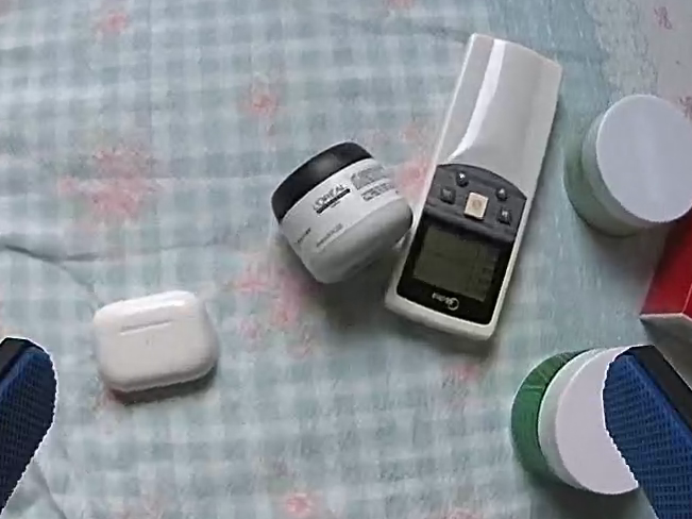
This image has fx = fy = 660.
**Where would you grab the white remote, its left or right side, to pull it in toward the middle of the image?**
left

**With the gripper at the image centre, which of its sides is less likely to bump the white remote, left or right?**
left

